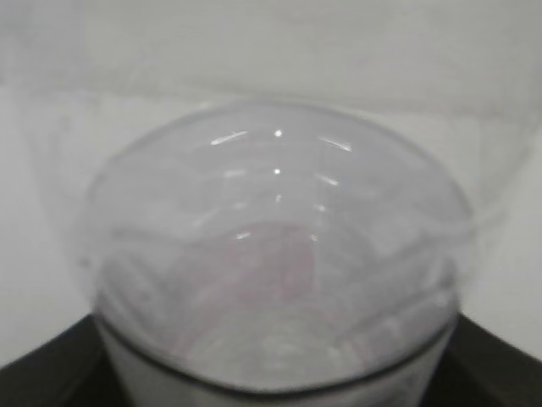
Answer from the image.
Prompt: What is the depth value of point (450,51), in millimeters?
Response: 333 mm

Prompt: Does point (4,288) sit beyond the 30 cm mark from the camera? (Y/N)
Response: N

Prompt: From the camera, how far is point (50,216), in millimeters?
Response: 259 mm

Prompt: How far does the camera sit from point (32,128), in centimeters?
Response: 33 cm

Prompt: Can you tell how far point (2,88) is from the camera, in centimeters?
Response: 38 cm

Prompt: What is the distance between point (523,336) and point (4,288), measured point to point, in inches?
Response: 10 in

